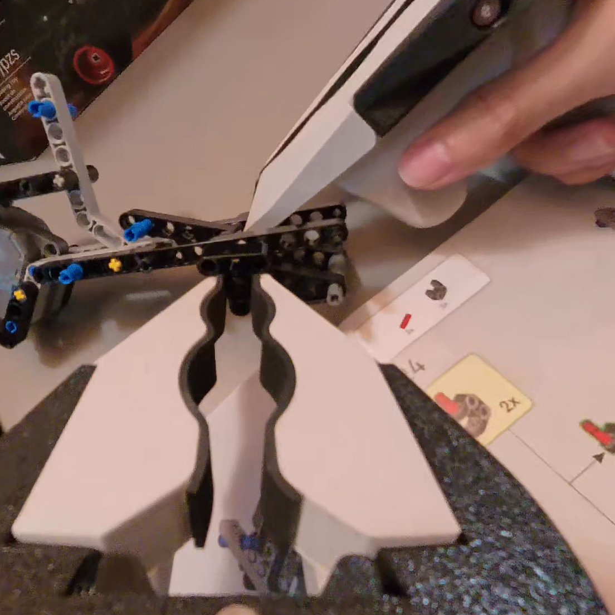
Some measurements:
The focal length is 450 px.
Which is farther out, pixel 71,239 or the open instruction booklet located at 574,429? pixel 71,239
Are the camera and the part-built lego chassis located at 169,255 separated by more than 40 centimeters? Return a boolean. false
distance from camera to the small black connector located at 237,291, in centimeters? around 15.2 centimeters
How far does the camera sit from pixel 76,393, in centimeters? around 8.2 centimeters
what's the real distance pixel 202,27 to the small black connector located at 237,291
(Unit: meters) around 0.224 meters
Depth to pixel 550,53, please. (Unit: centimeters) around 13.3 centimeters
